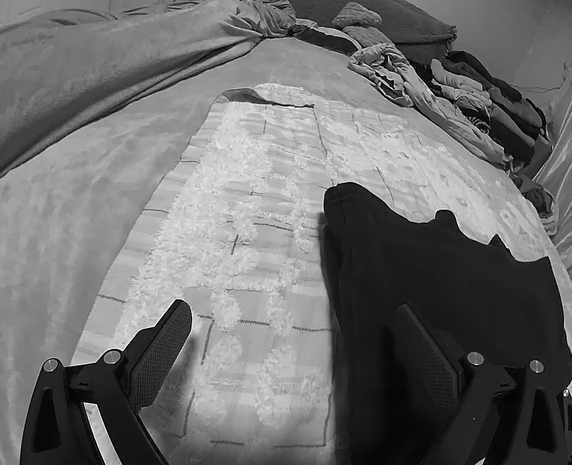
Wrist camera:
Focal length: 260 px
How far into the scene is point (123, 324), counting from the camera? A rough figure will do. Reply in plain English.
Approximately 5 inches.

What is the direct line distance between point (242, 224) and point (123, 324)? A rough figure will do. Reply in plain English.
Approximately 4 inches.

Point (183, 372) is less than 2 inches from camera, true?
no

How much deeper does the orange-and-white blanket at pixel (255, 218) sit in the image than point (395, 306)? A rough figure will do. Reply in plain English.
Depth difference is 2 inches.

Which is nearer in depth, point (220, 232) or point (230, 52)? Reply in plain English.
Point (220, 232) is closer to the camera.

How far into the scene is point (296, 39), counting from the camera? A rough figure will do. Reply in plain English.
Approximately 45 inches.

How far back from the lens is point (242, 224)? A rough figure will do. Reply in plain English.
Depth: 8 inches.

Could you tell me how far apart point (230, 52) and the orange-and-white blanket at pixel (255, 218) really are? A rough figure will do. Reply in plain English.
approx 22 inches

